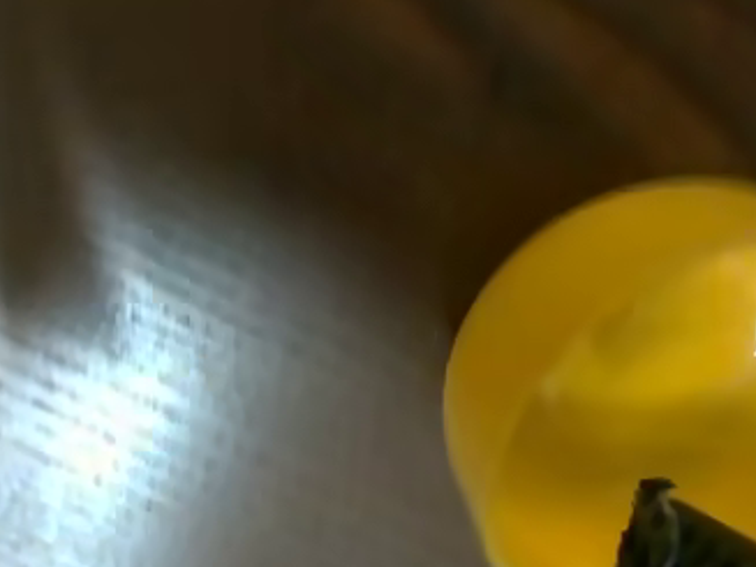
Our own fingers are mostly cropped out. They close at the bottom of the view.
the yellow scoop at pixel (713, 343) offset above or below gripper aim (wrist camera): Up 1.3 centimetres.
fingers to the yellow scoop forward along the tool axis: 2.7 centimetres.
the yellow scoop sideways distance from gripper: Right 6.9 centimetres.
